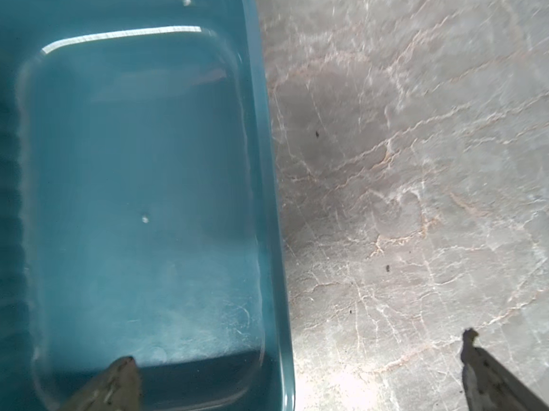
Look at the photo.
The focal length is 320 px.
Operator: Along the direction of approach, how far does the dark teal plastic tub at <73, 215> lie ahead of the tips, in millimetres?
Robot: 109
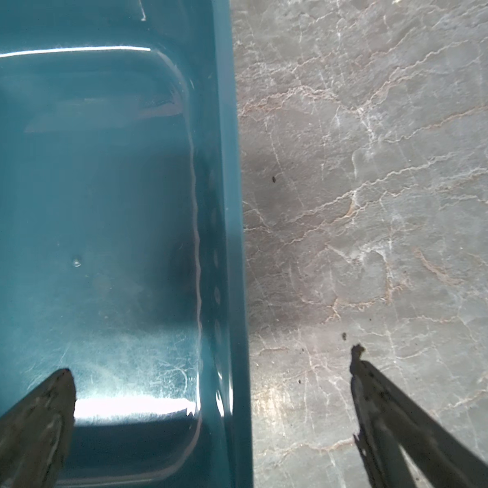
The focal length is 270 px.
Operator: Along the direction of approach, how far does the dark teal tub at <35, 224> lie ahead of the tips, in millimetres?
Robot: 75
